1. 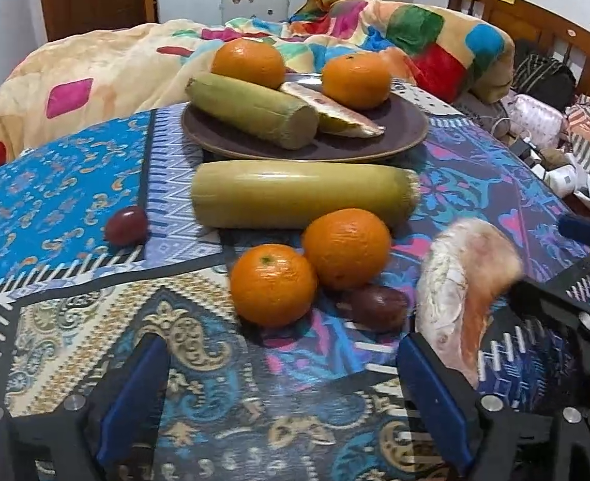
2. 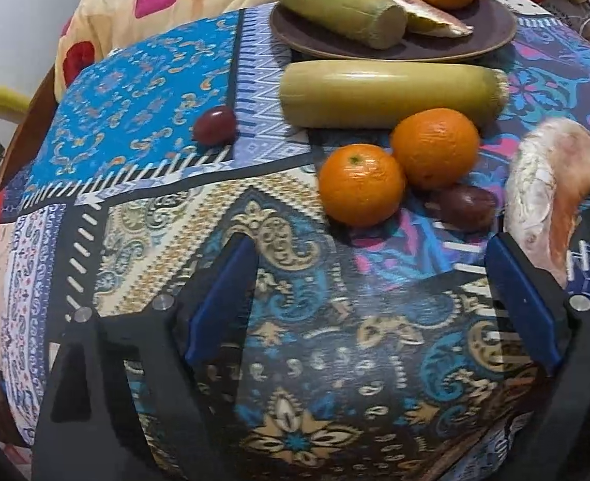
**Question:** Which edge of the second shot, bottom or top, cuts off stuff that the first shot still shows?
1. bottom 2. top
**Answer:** 2

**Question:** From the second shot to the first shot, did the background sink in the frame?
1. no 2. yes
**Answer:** 2

